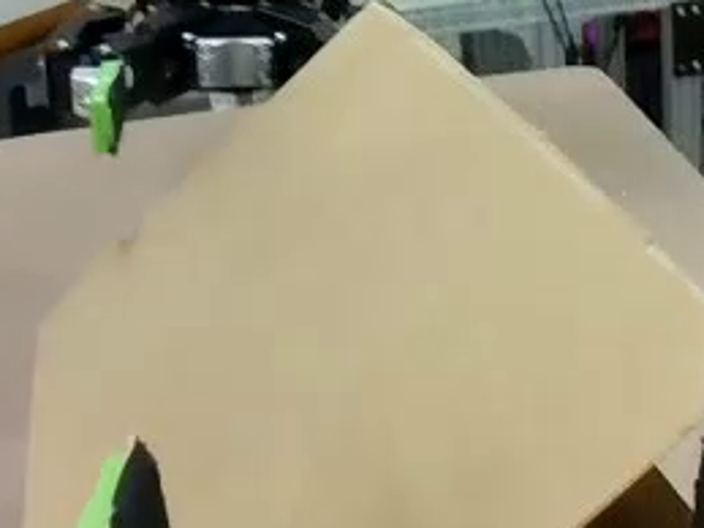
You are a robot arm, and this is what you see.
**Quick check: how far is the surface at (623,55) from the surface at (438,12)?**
The real-world distance between the surface at (623,55) and the surface at (438,12) is approximately 0.440 metres.

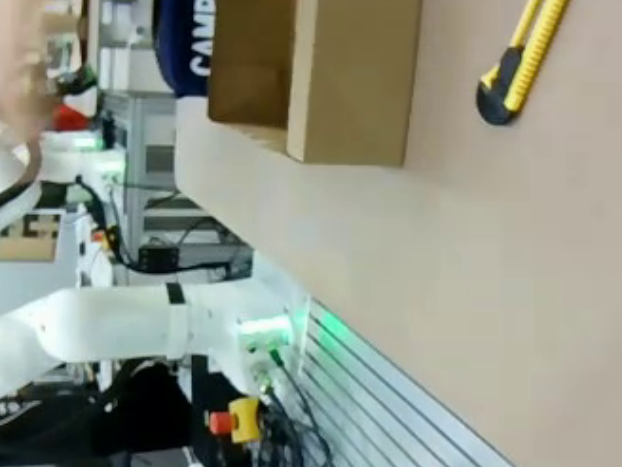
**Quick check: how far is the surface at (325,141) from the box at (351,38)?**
The real-world distance between the surface at (325,141) and the box at (351,38) is approximately 0.077 metres.

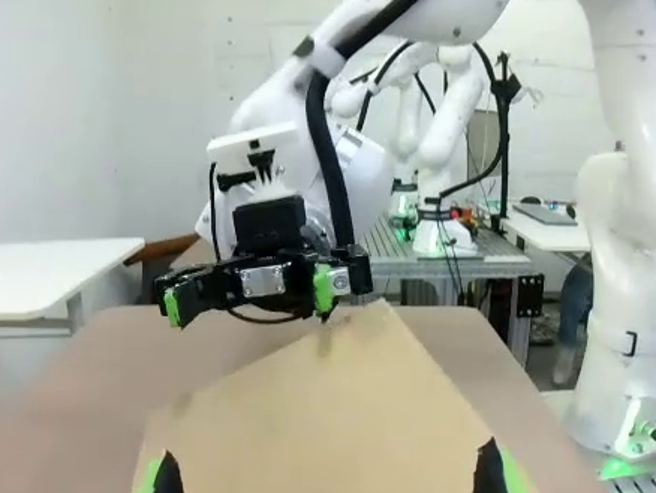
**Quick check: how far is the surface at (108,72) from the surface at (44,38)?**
The real-world distance between the surface at (108,72) and the surface at (44,38) is approximately 0.771 metres.

